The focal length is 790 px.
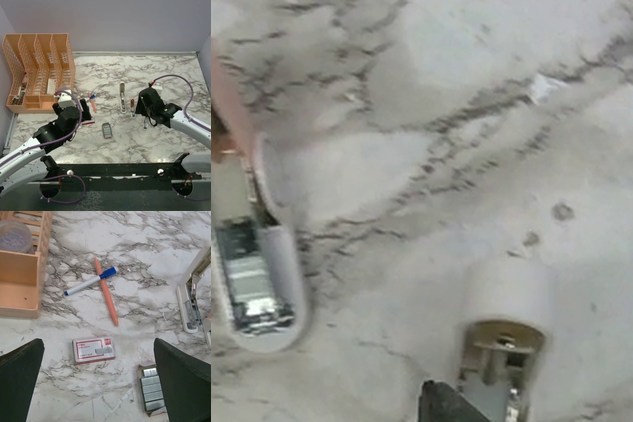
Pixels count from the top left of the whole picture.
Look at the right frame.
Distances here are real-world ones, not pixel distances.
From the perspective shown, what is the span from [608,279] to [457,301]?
45 mm

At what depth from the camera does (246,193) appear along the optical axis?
22.8cm

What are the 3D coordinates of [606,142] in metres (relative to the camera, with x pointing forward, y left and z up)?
(0.244, -0.053, 0.019)

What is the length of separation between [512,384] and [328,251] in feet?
0.227

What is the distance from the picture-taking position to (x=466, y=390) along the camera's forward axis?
0.225 metres

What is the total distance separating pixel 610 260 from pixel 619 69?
0.055 meters

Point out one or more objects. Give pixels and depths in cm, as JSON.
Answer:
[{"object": "stapler", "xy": [499, 335], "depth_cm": 23.5}]

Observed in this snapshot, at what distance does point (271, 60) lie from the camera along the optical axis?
24.9cm

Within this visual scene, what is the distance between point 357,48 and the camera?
9.75 inches

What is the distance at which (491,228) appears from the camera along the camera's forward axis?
0.244 meters

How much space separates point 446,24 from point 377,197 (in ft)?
0.181

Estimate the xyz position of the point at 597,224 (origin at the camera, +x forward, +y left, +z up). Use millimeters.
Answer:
(244, -51, -5)

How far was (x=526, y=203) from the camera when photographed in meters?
0.244

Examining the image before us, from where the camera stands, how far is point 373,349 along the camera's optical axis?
9.67 inches

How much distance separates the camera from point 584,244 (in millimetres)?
244
